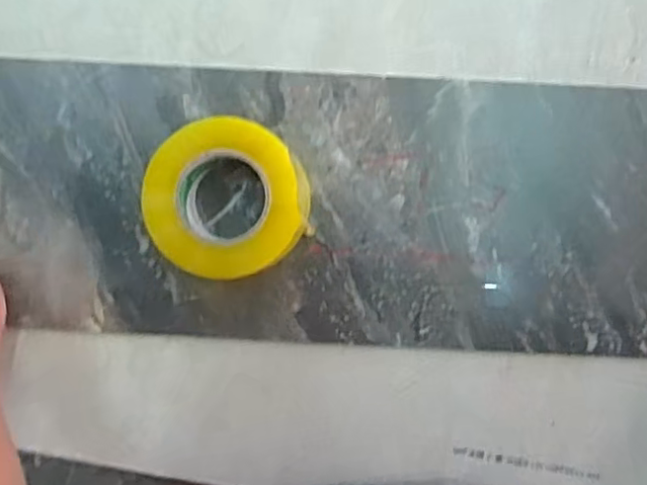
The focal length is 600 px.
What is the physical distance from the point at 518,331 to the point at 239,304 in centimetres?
26.4

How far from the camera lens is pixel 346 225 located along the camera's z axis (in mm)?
569

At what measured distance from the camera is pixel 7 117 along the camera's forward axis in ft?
2.01

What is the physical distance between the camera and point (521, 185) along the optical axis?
54.9 centimetres

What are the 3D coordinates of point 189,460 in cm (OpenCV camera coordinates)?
(-12.2, 20.6, 60.3)

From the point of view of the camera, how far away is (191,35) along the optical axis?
1.953ft

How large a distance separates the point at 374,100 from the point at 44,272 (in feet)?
1.16

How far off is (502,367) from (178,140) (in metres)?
0.36

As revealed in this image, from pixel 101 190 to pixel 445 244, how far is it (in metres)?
0.33

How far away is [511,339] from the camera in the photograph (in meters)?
0.55

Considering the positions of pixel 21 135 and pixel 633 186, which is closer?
pixel 633 186

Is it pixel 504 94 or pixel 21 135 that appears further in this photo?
pixel 21 135

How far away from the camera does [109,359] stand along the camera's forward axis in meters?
0.61

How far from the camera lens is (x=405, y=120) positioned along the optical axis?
22.05 inches

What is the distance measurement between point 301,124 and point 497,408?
32.8cm

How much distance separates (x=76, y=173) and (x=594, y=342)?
515 mm

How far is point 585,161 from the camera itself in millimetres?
541

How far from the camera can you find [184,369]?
60.5 cm

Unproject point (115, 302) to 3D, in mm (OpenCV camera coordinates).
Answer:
(-192, 56, 604)

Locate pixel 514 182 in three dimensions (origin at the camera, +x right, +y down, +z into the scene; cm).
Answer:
(18.3, -5.7, 55.0)

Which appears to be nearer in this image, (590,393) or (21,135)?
(590,393)
